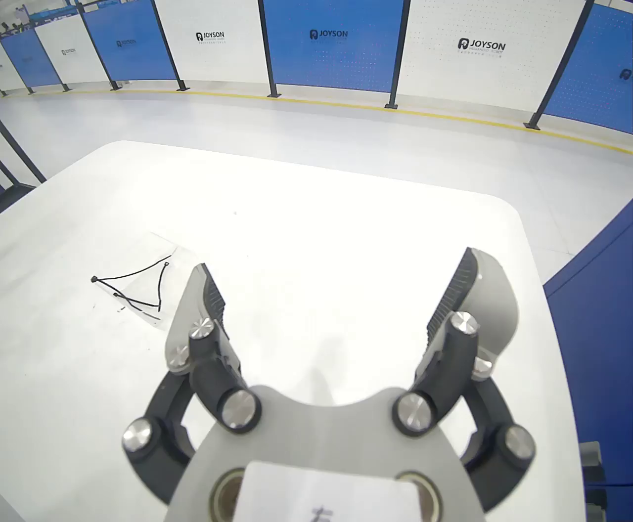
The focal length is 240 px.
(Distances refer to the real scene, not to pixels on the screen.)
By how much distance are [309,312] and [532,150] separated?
277.0cm

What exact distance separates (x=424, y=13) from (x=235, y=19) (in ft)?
6.689

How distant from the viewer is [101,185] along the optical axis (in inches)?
19.72

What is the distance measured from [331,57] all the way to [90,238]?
3.008 m

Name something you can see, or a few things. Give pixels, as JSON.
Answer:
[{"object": "clear film", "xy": [147, 288]}]

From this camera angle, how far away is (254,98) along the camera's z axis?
3145 millimetres

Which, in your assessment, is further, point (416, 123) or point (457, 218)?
point (416, 123)

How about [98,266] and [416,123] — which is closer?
[98,266]

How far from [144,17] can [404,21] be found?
312.2 cm

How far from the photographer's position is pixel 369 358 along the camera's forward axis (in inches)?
9.96

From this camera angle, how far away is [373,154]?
206.9 cm

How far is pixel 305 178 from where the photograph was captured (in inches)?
18.89

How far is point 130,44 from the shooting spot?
2.851 metres

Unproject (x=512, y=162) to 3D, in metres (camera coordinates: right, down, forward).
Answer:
(1.617, -0.696, 1.898)

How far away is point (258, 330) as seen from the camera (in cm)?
27.6

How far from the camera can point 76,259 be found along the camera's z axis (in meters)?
0.353

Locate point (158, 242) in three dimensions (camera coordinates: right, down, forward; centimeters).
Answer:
(-26.6, -0.5, 37.6)

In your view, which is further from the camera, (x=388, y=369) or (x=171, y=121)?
(x=171, y=121)
